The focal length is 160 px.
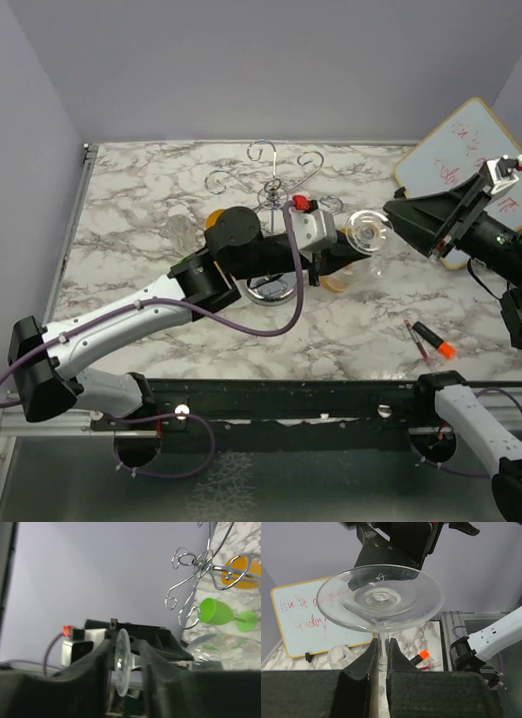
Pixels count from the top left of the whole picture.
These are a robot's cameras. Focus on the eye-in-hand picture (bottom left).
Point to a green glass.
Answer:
(216,614)

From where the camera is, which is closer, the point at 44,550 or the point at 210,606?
the point at 210,606

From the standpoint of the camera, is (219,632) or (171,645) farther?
(219,632)

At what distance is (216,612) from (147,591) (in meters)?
0.447

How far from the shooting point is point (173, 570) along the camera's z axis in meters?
0.871

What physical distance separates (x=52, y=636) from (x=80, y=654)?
0.673 m

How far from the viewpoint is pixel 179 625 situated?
0.931 meters

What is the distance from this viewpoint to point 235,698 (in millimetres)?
29

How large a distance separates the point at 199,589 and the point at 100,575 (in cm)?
52.1

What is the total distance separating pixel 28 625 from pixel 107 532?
0.607 m

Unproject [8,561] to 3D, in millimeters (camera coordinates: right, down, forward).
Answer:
(-1643, -795, 2102)

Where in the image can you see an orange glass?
(241,563)

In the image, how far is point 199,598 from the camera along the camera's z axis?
82.4cm

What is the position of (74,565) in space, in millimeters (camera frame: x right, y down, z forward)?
(-284, -273, 781)

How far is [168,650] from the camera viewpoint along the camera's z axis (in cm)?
20.3

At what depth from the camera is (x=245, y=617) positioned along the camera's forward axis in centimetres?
54.2

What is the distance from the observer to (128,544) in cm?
81.0

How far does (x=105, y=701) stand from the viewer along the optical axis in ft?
0.318

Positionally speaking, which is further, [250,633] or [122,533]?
[122,533]
